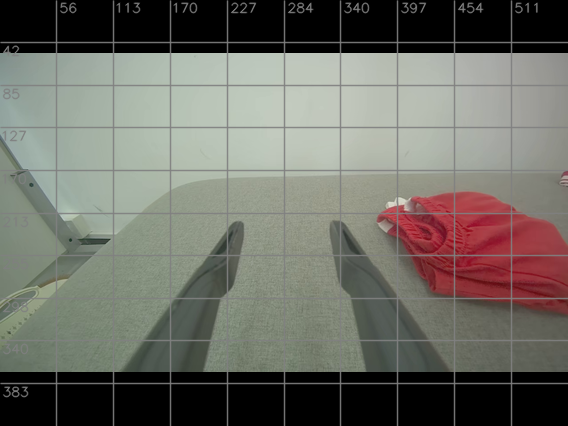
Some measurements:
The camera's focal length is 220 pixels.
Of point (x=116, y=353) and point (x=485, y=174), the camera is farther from point (x=485, y=174).
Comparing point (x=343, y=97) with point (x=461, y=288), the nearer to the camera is point (x=461, y=288).
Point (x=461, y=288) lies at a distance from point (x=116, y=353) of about 0.322 m.
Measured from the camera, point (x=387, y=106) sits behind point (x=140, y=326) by 0.339 m.
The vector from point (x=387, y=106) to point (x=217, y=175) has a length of 0.520 m.
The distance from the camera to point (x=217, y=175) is 0.684 m.
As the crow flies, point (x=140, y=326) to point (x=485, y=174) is 0.631 m.
